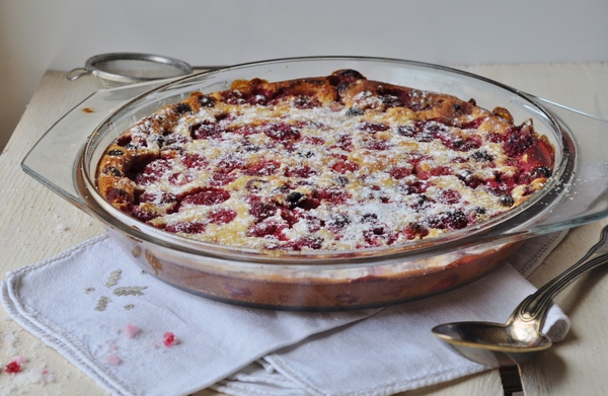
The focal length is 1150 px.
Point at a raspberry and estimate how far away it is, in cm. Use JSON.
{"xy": [207, 196], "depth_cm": 61.3}
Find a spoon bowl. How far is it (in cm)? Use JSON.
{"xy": [492, 342], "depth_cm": 52.5}
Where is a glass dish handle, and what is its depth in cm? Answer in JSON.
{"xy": [73, 140], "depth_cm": 63.4}
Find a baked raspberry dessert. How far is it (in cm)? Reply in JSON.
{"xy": [323, 163], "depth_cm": 64.4}
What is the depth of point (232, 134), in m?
0.68
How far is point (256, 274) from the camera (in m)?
0.53
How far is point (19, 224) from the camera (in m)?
0.65
